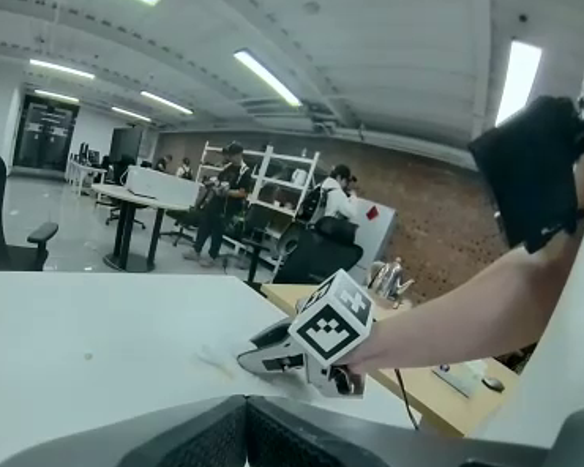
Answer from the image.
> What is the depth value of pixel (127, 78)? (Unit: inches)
155.5 inches
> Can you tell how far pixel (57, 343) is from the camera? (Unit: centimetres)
18.9 centimetres
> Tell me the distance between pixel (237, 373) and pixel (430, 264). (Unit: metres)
3.598 metres
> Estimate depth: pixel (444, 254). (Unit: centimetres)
320.6 centimetres
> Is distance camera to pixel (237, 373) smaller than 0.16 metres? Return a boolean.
False
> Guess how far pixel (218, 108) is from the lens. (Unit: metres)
4.954 metres
